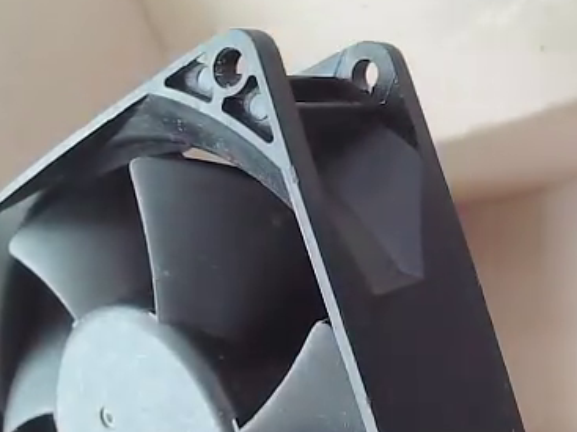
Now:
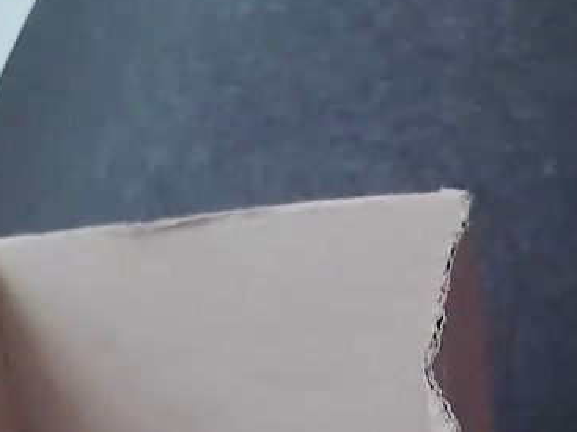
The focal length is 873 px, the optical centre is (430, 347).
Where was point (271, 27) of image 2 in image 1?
out of view
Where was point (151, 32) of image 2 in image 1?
out of view
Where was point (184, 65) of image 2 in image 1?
out of view
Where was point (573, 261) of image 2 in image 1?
out of view
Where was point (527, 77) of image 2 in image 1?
out of view
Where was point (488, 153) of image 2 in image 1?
out of view
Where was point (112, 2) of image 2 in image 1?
out of view
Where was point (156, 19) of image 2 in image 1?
out of view
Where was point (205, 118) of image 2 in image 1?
out of view
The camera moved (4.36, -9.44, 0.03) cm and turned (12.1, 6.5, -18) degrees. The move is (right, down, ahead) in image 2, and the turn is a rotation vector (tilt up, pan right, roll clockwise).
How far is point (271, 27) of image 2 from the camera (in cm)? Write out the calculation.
In image 1: out of view, so can't triangulate
Depth ≈ 43.0 cm
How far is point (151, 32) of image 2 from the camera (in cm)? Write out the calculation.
In image 1: out of view, so can't triangulate
Depth ≈ 48.7 cm
